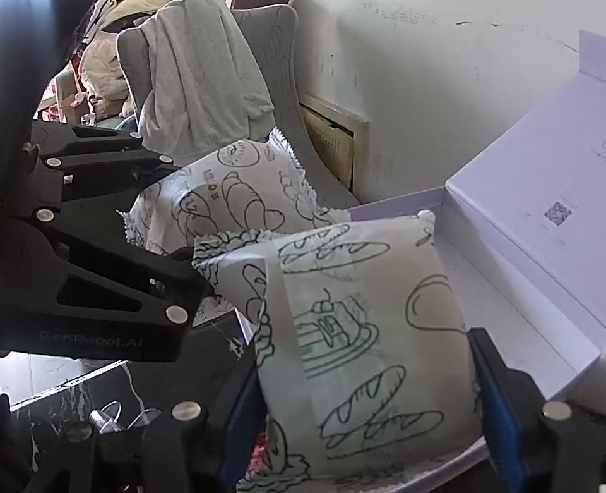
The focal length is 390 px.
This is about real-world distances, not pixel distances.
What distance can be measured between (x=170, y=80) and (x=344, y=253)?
77.1 cm

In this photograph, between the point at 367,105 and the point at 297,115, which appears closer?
the point at 367,105

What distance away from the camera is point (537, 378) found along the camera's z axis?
0.24 m

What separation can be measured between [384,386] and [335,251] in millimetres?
38

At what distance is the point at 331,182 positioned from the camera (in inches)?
38.19

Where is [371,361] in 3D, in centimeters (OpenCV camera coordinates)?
(1.6, 2.8, 9.0)

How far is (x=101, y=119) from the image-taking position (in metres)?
1.73

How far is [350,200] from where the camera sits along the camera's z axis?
938 mm

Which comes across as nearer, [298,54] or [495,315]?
[495,315]

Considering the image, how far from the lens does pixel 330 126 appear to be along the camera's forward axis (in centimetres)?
97.8

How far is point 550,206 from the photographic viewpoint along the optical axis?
277 millimetres

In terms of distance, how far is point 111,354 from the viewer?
10.9cm

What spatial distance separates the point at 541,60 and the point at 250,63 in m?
0.63

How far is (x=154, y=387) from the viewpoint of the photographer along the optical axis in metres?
0.27

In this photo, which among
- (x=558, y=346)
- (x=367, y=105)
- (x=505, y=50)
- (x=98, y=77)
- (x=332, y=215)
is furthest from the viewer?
(x=98, y=77)

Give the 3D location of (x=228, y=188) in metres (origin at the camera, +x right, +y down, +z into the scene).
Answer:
(-0.031, -0.023, 0.154)

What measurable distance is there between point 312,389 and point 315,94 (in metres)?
1.04

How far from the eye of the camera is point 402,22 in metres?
0.65

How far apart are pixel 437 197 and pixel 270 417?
0.32 m

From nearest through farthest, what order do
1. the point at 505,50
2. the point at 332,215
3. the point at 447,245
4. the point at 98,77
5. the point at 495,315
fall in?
the point at 332,215 < the point at 495,315 < the point at 447,245 < the point at 505,50 < the point at 98,77

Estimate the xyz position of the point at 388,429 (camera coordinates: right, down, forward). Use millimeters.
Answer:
(19, 44, 84)

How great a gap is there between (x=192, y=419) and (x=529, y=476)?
0.233 feet

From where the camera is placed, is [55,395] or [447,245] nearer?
[55,395]
